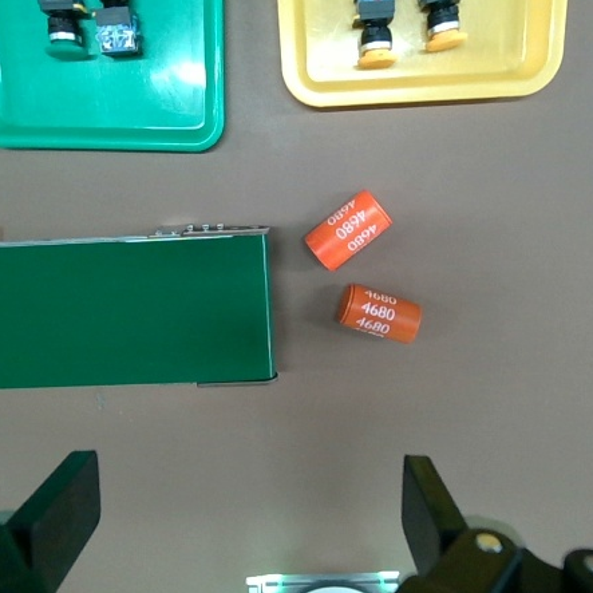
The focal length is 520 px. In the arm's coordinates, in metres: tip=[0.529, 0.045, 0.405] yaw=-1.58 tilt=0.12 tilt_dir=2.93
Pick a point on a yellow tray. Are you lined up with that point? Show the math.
Yellow tray: pixel (312, 83)
Going straight down, the gripper lands at: (284, 248)
Gap right in the picture ≈ 0.031 m
Gap up in the picture ≈ 0.167 m
Picture right, in the arm's axes = (cos(yaw), sin(yaw)) = (cos(-1.58), sin(-1.58)) = (-0.009, -1.000)
Picture up, in the arm's axes = (-sin(yaw), cos(yaw)) = (1.000, -0.009)
Move = gap right × picture right + gap up × picture up = 0.031 × (-0.009, -1.000) + 0.167 × (1.000, -0.009) = (0.167, -0.033) m
Target = tip + move = (0.529, 0.045) + (0.167, -0.033) = (0.696, 0.012) m
Distance to move = √(0.167² + (-0.033)²) = 0.170 m
Lined up (within 0.02 m)? 0.170 ≥ 0.02, so no
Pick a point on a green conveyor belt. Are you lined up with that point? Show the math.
Green conveyor belt: pixel (59, 311)
Going straight down, the gripper lands at: (284, 248)
Gap right in the picture ≈ -0.222 m
Gap up in the picture ≈ -0.048 m
Picture right, in the arm's axes = (cos(yaw), sin(yaw)) = (cos(-1.58), sin(-1.58)) = (-0.009, -1.000)
Picture up, in the arm's axes = (-sin(yaw), cos(yaw)) = (1.000, -0.009)
Move = gap right × picture right + gap up × picture up = -0.222 × (-0.009, -1.000) + (-0.048) × (1.000, -0.009) = (-0.046, 0.222) m
Target = tip + move = (0.529, 0.045) + (-0.046, 0.222) = (0.483, 0.267) m
Distance to move = √((-0.046)² + 0.222²) = 0.227 m
Lined up (within 0.02 m)? 0.227 ≥ 0.02, so no
